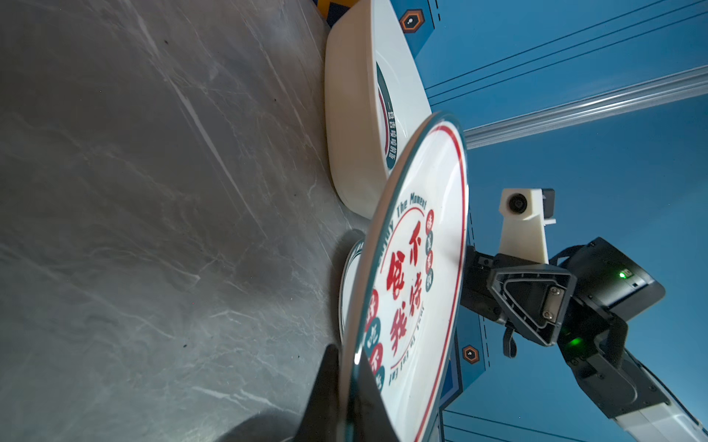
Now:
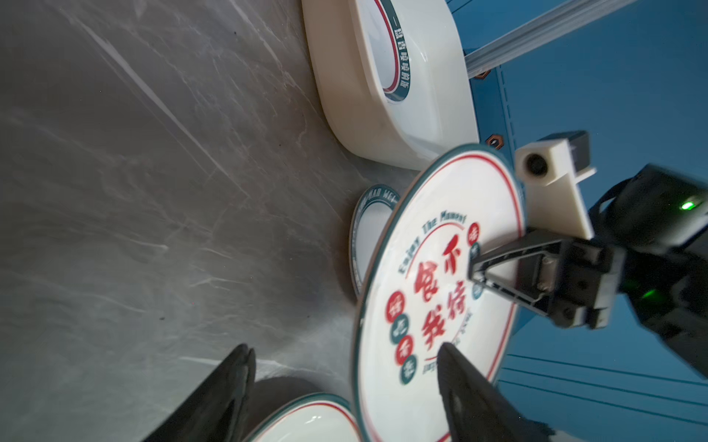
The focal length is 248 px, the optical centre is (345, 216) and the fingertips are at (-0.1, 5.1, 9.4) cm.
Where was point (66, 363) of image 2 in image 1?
[102, 383]
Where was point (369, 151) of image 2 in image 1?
[360, 207]
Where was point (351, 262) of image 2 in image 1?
[340, 308]
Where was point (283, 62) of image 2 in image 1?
[305, 126]
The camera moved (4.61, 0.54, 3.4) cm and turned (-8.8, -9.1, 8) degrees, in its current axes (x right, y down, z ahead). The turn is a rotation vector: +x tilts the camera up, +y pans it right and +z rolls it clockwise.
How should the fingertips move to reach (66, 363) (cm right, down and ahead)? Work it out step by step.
In image 1: (102, 383)
Lens distortion: small
Without the rotation = (102, 383) rotated by (8.8, 9.1, -8) degrees = (202, 340)
Shift in x = 202 - 66 = 136 px
Pixels from centre = 202 - 345 = -143 px
Depth = (focal length * move right - pixels from centre * move ahead) / shift = (248 * 4.61 - (-143) * 3.4) / 136 = (1143.28 - (-486.2)) / 136 = 1629.48 / 136 = 12.0 cm
Right of the camera: about -13.5 cm
Down from the camera: about 6.7 cm
From the fingertips = (right, down, depth) - fingertips = (-13.5, 6.7, 12.0) - (-0.1, 5.1, 9.4) = (-13.4, 1.6, 2.6) cm
Is that point where the fingertips would close? no
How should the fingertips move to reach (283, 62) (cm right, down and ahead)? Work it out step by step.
In image 1: (305, 126)
Lens distortion: small
Without the rotation = (305, 126) rotated by (8.8, 9.1, -8) degrees = (328, 86)
Shift in x = 328 - 283 = 45 px
Pixels from centre = 328 - 345 = -17 px
Depth = (focal length * move right - pixels from centre * move ahead) / shift = (248 * 4.61 - (-17) * 3.4) / 45 = (1143.28 - (-57.8)) / 45 = 1201.08 / 45 = 26.7 cm
Right of the camera: about -6.7 cm
Down from the camera: about -15.5 cm
From the fingertips = (right, down, depth) - fingertips = (-6.7, -15.5, 26.7) - (-0.1, 5.1, 9.4) = (-6.6, -20.6, 17.3) cm
Is that point where the fingertips would close? no
